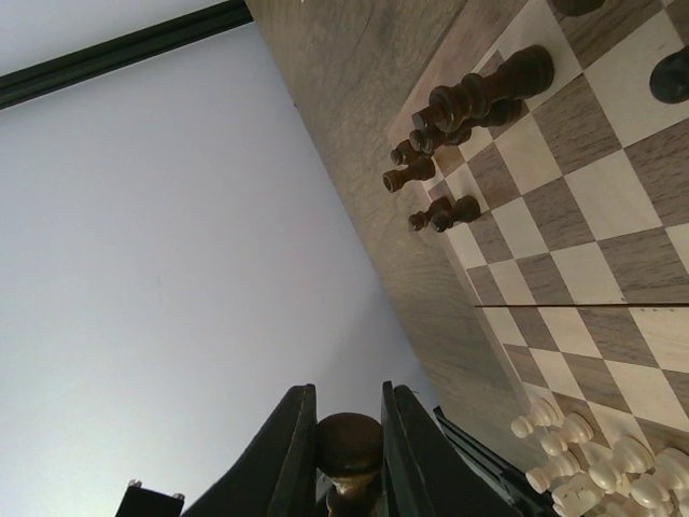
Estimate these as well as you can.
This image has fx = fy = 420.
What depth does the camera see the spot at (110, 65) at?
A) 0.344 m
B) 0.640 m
B
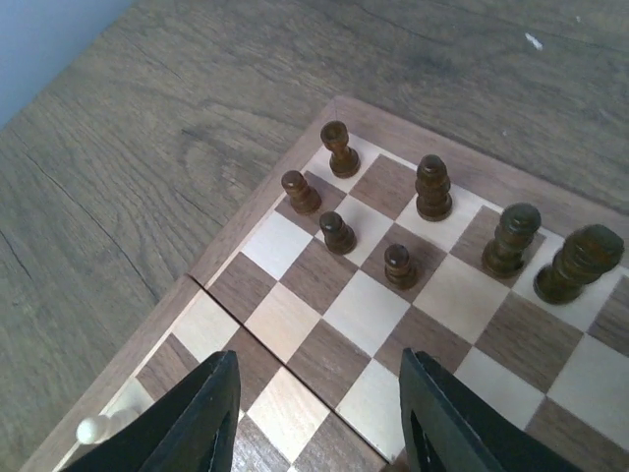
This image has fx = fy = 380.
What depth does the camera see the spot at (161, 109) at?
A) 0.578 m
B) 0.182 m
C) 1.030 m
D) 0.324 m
D
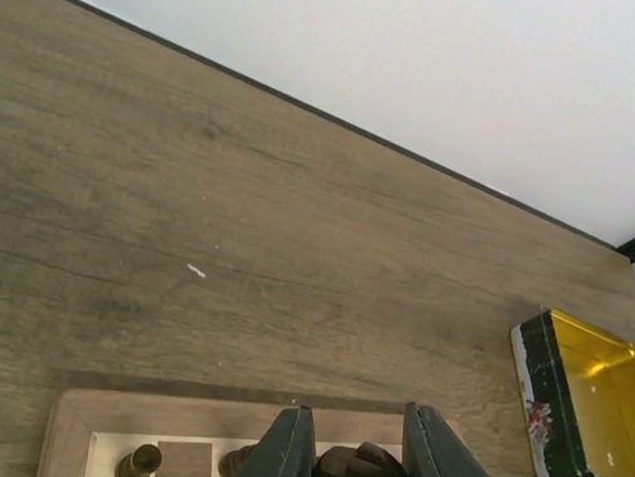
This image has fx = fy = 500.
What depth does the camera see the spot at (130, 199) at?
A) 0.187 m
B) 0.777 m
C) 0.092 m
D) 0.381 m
D
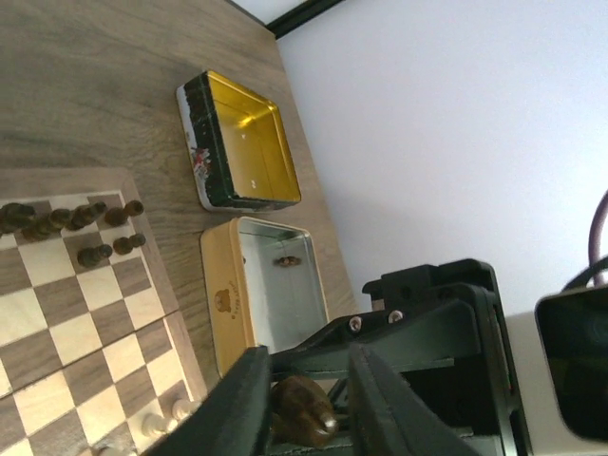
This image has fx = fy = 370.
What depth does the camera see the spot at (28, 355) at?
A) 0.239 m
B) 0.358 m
A
